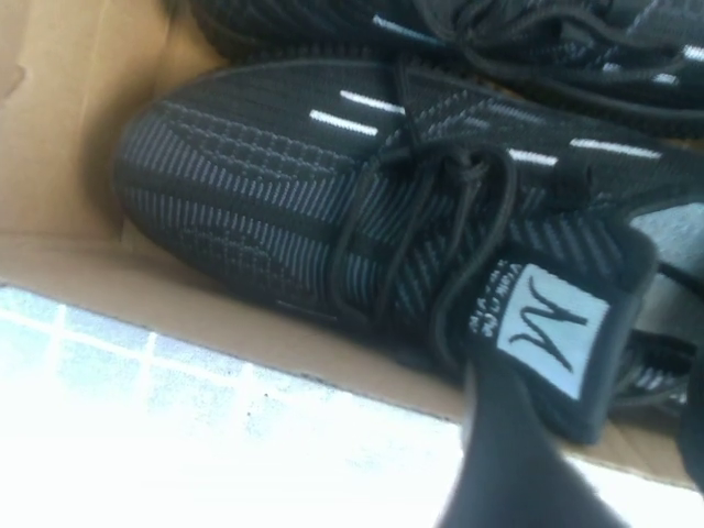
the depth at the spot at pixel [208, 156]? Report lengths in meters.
The depth is 0.231 meters.
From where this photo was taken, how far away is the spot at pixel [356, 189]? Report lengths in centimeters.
Somewhere near 22.0 centimeters.
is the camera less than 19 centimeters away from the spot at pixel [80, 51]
nope
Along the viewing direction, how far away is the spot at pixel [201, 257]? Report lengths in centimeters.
The depth is 24.4 centimeters.
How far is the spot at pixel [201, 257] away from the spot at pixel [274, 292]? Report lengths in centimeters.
About 3.0 centimeters, straight-line.
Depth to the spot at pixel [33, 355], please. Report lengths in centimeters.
Roughly 32.7 centimeters from the viewpoint.
